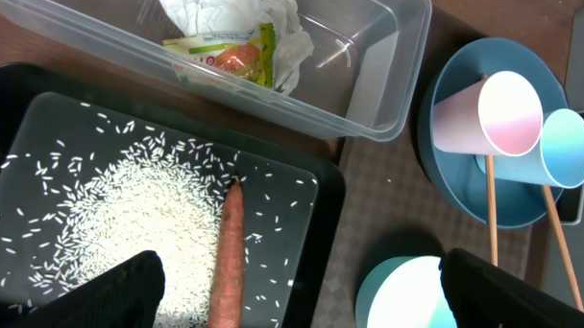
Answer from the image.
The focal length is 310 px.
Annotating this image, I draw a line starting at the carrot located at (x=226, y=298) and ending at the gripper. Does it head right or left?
right

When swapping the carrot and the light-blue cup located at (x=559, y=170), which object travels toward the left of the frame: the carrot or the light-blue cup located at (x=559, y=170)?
the light-blue cup

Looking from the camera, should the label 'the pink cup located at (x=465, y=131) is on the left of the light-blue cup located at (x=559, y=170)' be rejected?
no

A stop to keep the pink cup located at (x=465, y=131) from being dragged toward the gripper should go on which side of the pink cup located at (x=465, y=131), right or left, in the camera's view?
left

